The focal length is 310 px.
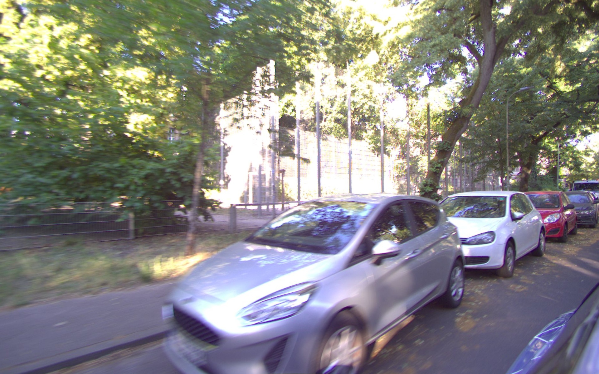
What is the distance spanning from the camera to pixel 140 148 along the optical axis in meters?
8.45

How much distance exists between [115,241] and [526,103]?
22.2m

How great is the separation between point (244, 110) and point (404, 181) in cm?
1190

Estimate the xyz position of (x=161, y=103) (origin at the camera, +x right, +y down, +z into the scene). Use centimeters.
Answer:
(-323, -184, 745)

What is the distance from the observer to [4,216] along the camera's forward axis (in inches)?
266

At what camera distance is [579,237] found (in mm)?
9409

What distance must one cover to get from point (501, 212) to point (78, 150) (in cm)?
938

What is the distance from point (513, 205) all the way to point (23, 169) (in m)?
9.70

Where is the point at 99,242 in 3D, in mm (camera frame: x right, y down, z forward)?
(-4153, 1198, 6555)

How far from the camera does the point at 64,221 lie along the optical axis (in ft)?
24.0

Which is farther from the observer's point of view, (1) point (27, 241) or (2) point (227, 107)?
(1) point (27, 241)

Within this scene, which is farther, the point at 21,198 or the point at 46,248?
the point at 21,198

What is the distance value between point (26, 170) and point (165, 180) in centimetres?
263

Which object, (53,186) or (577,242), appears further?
(577,242)

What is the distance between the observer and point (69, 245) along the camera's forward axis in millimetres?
6200

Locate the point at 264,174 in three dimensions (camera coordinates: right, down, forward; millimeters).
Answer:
(-1290, -370, 12966)

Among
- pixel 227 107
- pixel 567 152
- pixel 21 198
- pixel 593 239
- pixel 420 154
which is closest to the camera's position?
pixel 227 107

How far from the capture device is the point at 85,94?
22.4 feet

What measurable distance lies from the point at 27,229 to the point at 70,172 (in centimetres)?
153

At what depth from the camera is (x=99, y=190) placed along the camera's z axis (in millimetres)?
6882

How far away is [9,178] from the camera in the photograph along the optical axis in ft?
23.2

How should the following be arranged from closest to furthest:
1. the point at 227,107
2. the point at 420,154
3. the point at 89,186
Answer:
the point at 227,107
the point at 89,186
the point at 420,154

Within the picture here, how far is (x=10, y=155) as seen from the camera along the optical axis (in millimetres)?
7038
